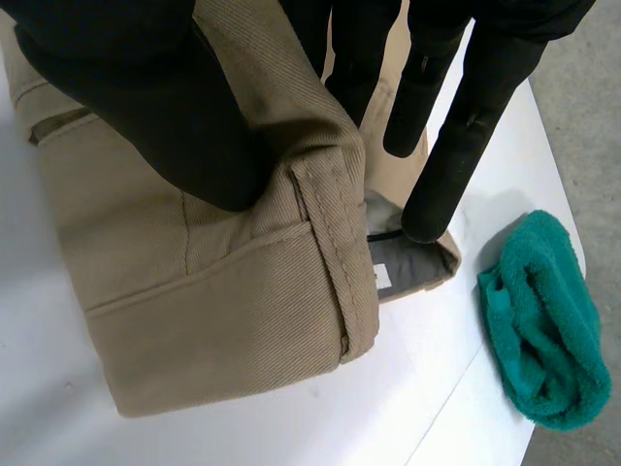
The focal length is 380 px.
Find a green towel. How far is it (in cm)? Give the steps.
Position in the image: (542, 341)
Opposite edges: (511, 232), (576, 427)
Apparent size = √((576 - 511)² + (427 - 232)²) = 206 px
True size ≈ 17.7 cm
Distance from the camera = focal length × true size / apparent size = 380 × 17.7 / 206 = 32.7 cm
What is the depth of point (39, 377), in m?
0.139
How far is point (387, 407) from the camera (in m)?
0.257
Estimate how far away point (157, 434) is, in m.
0.161
